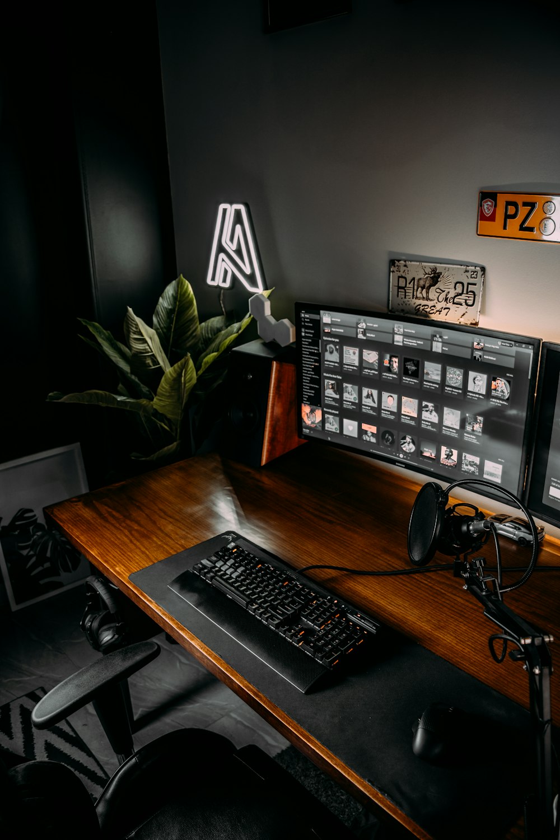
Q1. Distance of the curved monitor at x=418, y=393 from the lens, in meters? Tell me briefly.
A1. Maybe 1.94 m.

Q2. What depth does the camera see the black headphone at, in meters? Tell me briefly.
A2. The depth is 1.82 m.

